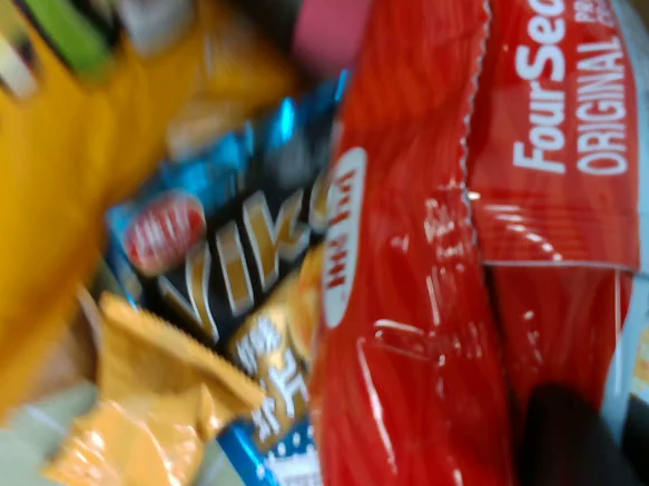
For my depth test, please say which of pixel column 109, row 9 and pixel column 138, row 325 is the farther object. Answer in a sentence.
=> Measured from the camera, the farther of pixel column 109, row 9 and pixel column 138, row 325 is pixel column 138, row 325.
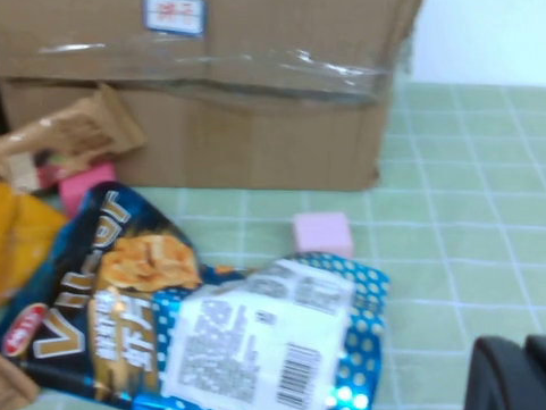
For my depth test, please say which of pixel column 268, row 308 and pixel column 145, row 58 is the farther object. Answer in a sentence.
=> Measured from the camera, the farther of pixel column 268, row 308 and pixel column 145, row 58 is pixel column 145, row 58.
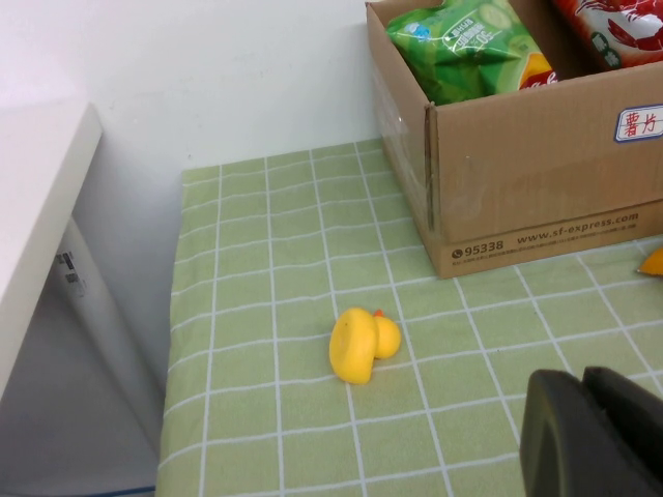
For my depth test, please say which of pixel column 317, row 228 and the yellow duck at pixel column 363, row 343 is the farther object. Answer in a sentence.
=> Measured from the camera, the farther of pixel column 317, row 228 and the yellow duck at pixel column 363, row 343 is pixel column 317, row 228.
